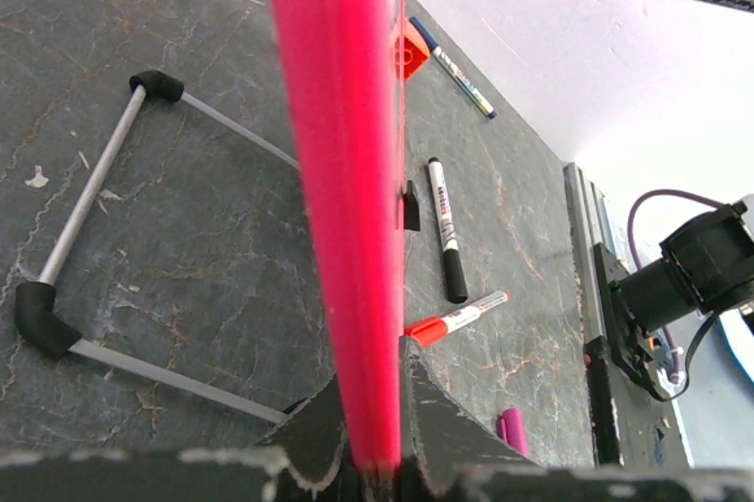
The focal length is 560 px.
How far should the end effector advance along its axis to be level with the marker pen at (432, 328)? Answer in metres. 0.101
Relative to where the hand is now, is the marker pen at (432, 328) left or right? right
